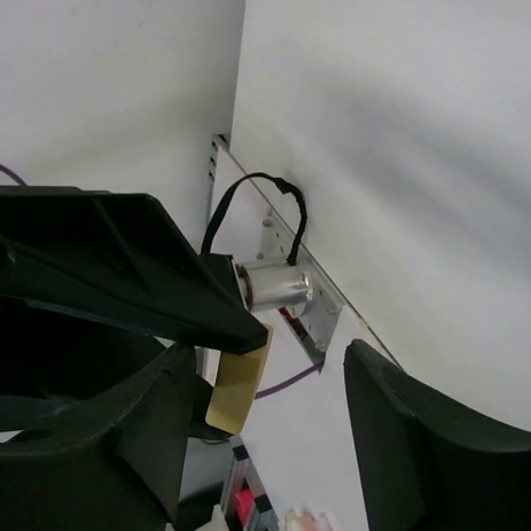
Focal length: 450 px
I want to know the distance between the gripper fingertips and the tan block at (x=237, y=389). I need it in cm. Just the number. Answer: 1.7
